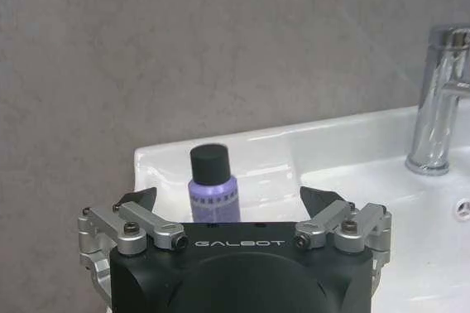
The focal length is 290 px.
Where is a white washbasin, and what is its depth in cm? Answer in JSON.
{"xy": [294, 149], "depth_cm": 38.9}
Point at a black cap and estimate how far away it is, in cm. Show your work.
Pixel: (213, 179)
Edges: (207, 144), (213, 185)
Size in the image = √((213 - 207)² + (185 - 144)²) = 41 px
Actual size ≈ 3.8 cm
Depth = focal length × actual size / size in the image = 290 × 3.8 / 41 = 26.9 cm
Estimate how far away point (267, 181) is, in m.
0.369
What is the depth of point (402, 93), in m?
0.408
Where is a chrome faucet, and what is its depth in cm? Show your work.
Pixel: (439, 102)
Edges: (432, 175), (460, 24)
Size in the image = √((460 - 432)² + (175 - 24)²) = 154 px
Actual size ≈ 19.1 cm
Depth = focal length × actual size / size in the image = 290 × 19.1 / 154 = 36.0 cm
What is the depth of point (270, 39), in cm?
36.0
